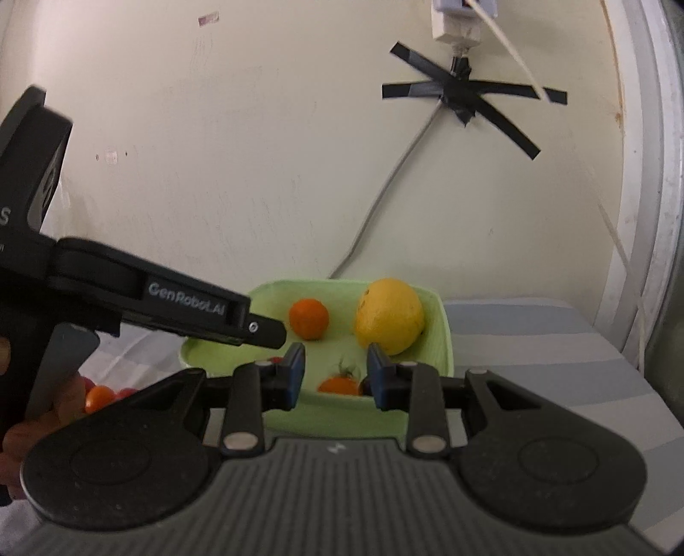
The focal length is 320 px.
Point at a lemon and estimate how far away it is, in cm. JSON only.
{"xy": [390, 317], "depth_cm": 23.7}
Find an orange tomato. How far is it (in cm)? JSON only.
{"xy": [310, 319], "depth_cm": 28.2}
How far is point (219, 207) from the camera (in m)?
0.390
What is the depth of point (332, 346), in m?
0.288
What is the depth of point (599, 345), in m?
0.240
